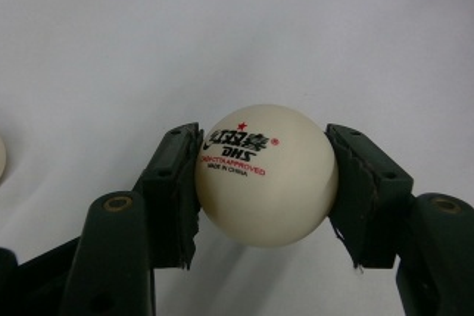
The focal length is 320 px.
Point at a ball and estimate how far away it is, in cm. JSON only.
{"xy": [264, 175], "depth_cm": 6.7}
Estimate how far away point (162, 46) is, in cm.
17.5
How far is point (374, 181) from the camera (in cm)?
6.4
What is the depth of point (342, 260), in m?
0.142
